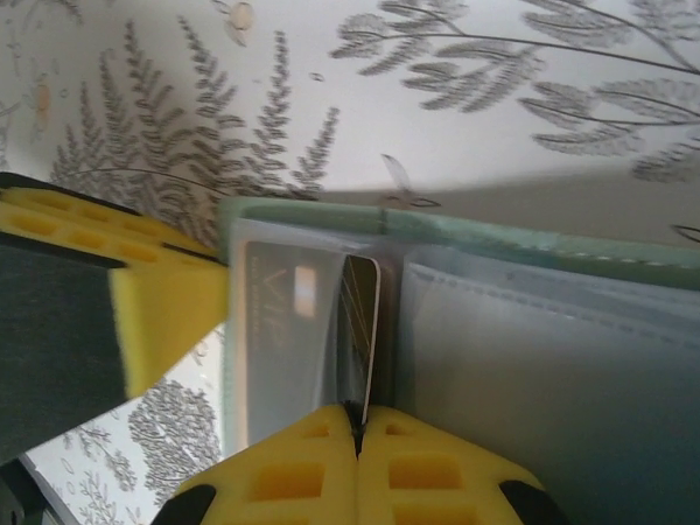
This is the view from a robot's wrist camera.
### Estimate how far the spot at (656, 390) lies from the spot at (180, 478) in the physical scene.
Approx. 16.5 cm

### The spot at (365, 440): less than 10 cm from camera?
Yes

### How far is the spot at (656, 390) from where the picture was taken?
Approx. 6.4 cm

